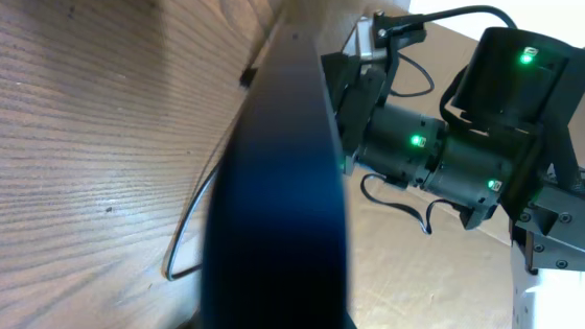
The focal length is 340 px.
Along the viewing direction, how far away is point x=62, y=99?
a. 7.6 cm
b. 13.6 cm
c. 4.3 cm
b
Please identify which of point x=189, y=242 and point x=140, y=192 is nearest the camera.
a. point x=140, y=192
b. point x=189, y=242
a
depth check: point x=452, y=179 beyond point x=174, y=81?
a. Yes
b. No
a
